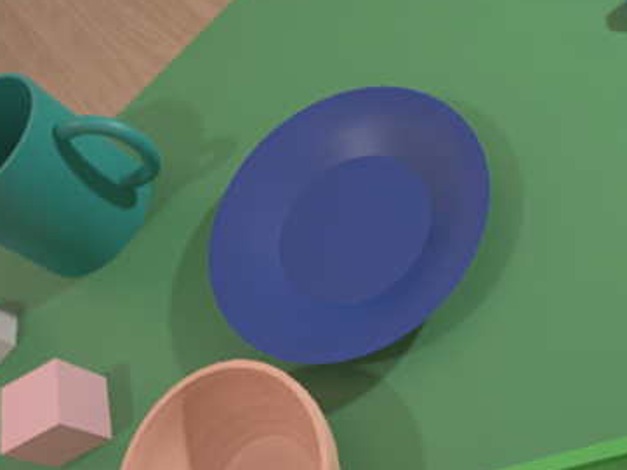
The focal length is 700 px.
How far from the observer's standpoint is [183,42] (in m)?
1.603

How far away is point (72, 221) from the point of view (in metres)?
0.391

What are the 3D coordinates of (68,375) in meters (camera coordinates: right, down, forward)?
(-0.118, 0.068, 0.357)

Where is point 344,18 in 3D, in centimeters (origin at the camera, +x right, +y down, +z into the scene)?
(1.9, -13.0, 42.0)

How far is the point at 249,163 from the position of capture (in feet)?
1.234

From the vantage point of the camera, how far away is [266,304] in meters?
0.337

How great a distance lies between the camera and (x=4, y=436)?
1.140ft

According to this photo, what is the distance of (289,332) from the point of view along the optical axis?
32.1 cm

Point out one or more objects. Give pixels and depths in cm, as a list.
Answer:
- cube (54,415): 33.8 cm
- mug (46,179): 37.1 cm
- plate (349,224): 34.4 cm

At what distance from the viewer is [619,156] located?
296 mm

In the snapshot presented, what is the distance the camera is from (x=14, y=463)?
0.384 metres
